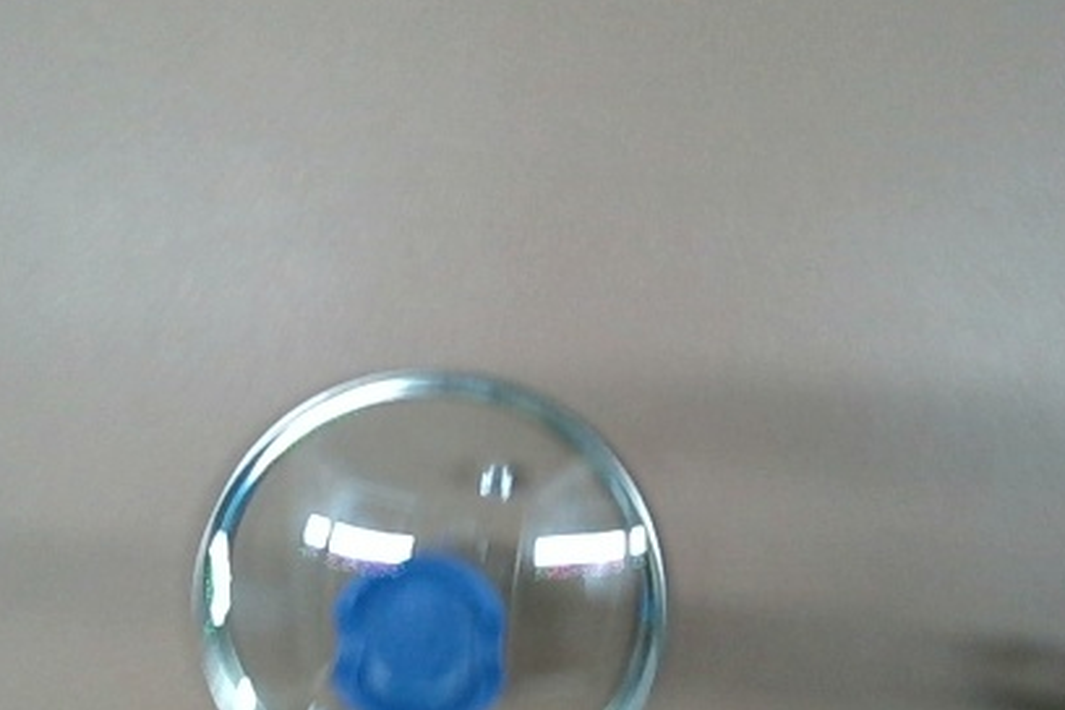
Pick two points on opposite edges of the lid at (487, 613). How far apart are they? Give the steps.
Real size: about 17.4 cm
Endpoints: (213, 522), (654, 669)
Size in pixels = sqrt((654 - 213)^2 + (669 - 522)^2) = 465 px
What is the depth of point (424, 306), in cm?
36.6
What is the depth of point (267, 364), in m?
0.370
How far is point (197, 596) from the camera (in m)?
0.382
